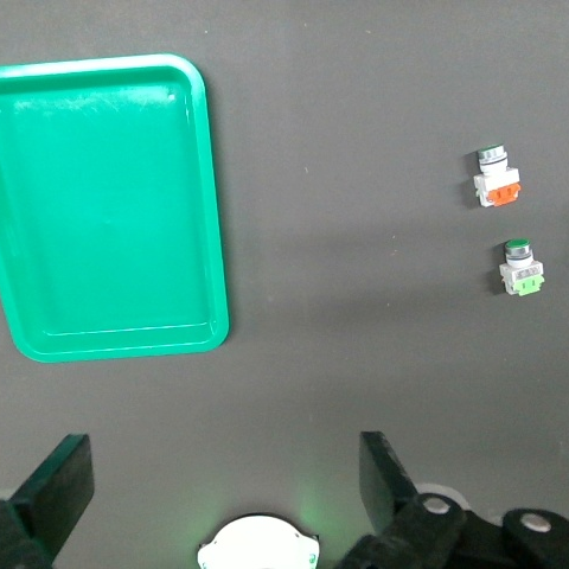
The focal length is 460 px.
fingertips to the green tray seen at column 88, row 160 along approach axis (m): 0.36
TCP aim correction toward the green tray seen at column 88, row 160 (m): 0.18 to the left / 0.17 up
